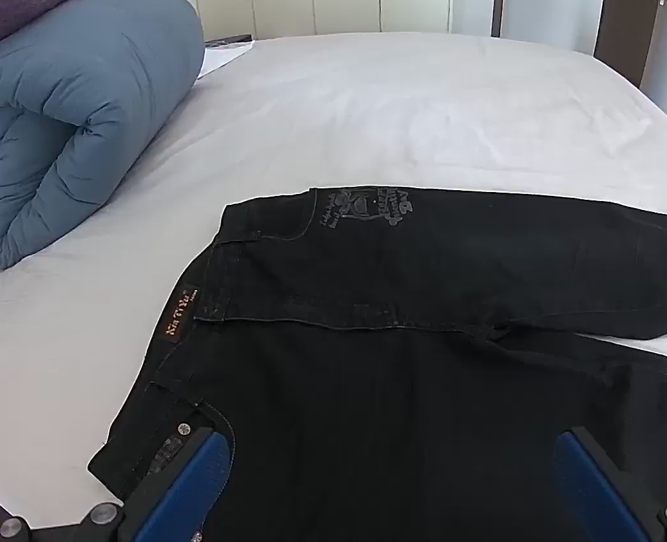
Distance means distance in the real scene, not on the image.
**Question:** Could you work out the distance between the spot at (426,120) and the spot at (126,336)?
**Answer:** Approximately 68.6 cm.

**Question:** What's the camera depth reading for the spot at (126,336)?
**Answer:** Approximately 47.4 cm.

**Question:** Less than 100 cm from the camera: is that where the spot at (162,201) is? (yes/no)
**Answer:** Yes.

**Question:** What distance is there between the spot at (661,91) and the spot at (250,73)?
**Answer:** Approximately 249.9 cm.

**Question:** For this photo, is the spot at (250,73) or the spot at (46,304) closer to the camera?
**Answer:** The spot at (46,304).

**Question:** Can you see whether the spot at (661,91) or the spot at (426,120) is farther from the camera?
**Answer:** The spot at (661,91).

